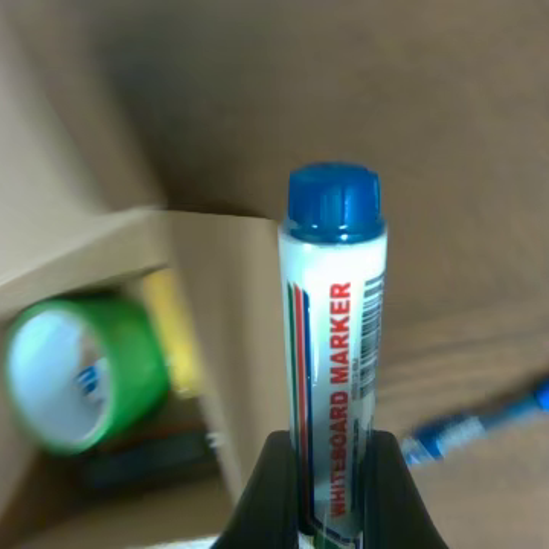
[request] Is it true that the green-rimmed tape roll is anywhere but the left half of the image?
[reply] No.
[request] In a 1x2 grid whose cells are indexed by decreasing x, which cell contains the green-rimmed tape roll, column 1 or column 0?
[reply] Column 1.
